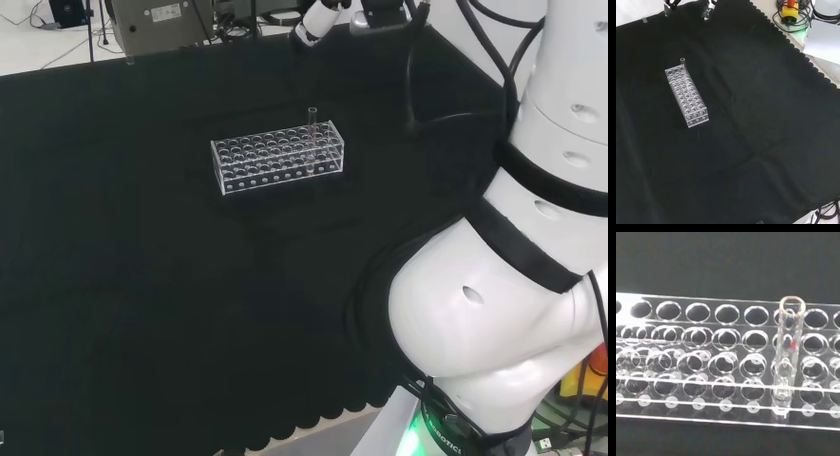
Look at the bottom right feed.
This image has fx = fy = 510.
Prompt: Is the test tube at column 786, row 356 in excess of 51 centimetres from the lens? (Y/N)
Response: N.

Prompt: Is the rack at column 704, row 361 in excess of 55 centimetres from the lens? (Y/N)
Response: N.

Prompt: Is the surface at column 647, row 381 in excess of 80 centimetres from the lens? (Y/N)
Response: N.

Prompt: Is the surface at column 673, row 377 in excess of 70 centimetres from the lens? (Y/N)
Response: N.

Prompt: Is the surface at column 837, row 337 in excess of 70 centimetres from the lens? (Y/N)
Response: N.

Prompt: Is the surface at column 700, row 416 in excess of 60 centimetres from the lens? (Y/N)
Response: N.

